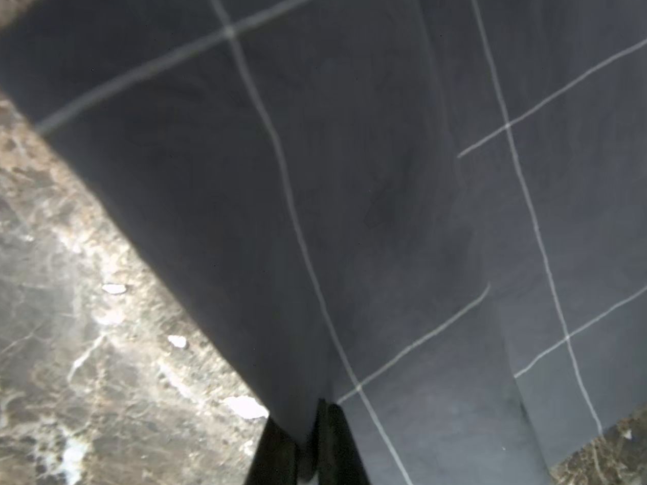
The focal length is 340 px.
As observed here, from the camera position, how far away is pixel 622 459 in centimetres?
20.1

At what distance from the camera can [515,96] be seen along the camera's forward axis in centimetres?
10.9

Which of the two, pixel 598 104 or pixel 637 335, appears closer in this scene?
pixel 598 104

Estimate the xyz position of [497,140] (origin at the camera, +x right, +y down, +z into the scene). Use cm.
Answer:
(5.6, -3.1, 11.2)

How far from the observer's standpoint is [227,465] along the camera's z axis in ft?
0.44

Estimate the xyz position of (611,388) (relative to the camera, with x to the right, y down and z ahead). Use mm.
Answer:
(140, 66, 173)

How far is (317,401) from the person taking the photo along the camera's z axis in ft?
0.36

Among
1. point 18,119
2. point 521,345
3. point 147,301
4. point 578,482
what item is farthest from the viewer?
point 578,482

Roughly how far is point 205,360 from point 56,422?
0.05 metres

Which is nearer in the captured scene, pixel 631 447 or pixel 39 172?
pixel 39 172

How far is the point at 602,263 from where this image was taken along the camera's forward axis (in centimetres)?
13.9

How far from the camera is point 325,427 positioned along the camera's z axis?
83 mm

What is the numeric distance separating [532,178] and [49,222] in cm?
15.2

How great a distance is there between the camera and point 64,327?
0.345ft

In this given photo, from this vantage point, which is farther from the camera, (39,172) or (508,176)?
(508,176)

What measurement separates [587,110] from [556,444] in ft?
0.48

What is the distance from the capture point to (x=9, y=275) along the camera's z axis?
0.10 m

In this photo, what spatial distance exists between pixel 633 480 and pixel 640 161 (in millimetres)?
189

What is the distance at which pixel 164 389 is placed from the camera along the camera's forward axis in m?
0.12

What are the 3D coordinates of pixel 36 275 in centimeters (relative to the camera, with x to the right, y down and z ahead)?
(-8.4, 0.9, 9.9)

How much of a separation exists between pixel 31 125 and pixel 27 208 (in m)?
0.02

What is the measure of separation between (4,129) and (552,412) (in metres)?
0.23

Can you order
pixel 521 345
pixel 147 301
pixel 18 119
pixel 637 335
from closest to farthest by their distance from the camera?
pixel 18 119
pixel 147 301
pixel 521 345
pixel 637 335
